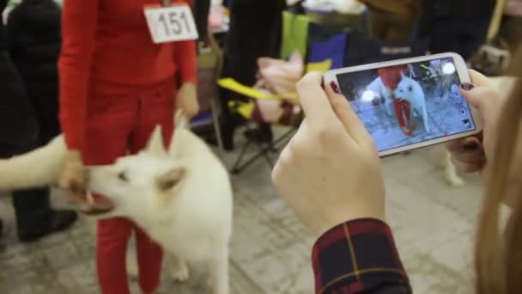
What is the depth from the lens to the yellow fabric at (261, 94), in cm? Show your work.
Opposite edges: (217, 81), (296, 100)
True span parallel to the image plane ~ 38.7 cm
Span in pixels = sqrt((296 - 217)**2 + (100 - 81)**2) = 81 px
Focal length ~ 490 px
Depth = focal length * true span / span in pixels = 490 * 38.7 / 81 = 234.1 cm
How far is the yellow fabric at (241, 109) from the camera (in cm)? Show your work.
Opposite edges: (228, 106), (254, 106)
True span parallel to the image plane ~ 13.5 cm
Span in pixels = 254 - 228 = 26 px
Depth = focal length * true span / span in pixels = 490 * 13.5 / 26 = 254.4 cm
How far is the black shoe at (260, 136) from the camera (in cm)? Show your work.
Opposite edges: (244, 134), (272, 136)
True span parallel to the image plane ~ 16.7 cm
Span in pixels = sqrt((272 - 244)**2 + (136 - 134)**2) = 28 px
Depth = focal length * true span / span in pixels = 490 * 16.7 / 28 = 292.2 cm
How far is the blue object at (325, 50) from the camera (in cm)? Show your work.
Opposite edges: (309, 50), (345, 50)
True span parallel to the image plane ~ 19.3 cm
Span in pixels = 345 - 309 = 36 px
Depth = focal length * true span / span in pixels = 490 * 19.3 / 36 = 262.7 cm
